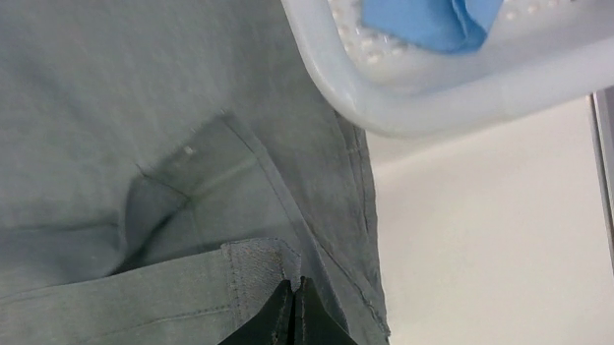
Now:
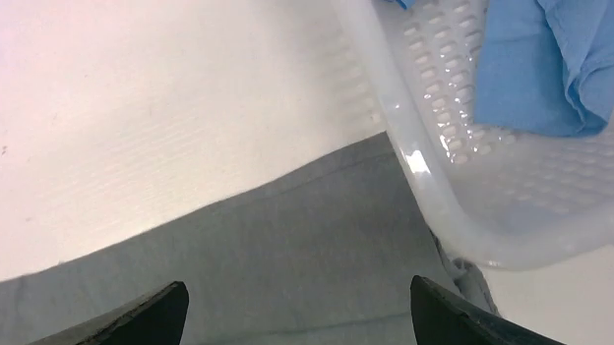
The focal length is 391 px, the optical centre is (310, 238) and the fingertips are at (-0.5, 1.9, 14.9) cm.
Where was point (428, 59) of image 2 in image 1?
out of view
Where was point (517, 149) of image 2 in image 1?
[403, 63]
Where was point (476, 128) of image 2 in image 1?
[365, 33]
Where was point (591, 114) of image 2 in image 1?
[474, 25]
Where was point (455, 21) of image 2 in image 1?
out of view
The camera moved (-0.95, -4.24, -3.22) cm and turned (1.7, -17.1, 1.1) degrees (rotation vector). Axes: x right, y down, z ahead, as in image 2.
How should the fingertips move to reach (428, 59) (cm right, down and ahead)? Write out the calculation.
Same point in image 1: out of view, so can't triangulate
Depth ≈ 23.6 cm
Right of the camera ≈ 7.2 cm
Down from the camera ≈ -11.0 cm
Offset = (right, down, depth) - fingertips = (7.2, -11.0, 23.6) - (-0.5, 1.9, 14.9) = (7.7, -12.9, 8.7) cm
Between the fingers? no
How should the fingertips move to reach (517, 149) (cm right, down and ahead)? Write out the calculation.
Same point in image 1: (403, 63)
Lens distortion: small
Corrected for the turn = (403, 63) rotated by (-1.7, 17.1, -1.1) degrees = (534, 53)
Parallax in y = 53 - 149 = -96 px
Pixels from centre = 53 - 238 = -185 px
Depth = (focal length × move down - pixels from centre × move ahead) / parallax = (391 × (-4.24) - (-185) × (-3.22)) / (-96) = (-1657.84 - 595.7) / (-96) = -2253.54 / (-96) = 23.5 cm
Right of the camera ≈ 12.6 cm
Down from the camera ≈ -5.4 cm
Offset = (right, down, depth) - fingertips = (12.6, -5.4, 23.5) - (-0.5, 1.9, 14.9) = (13.1, -7.3, 8.6) cm
Between the fingers? no
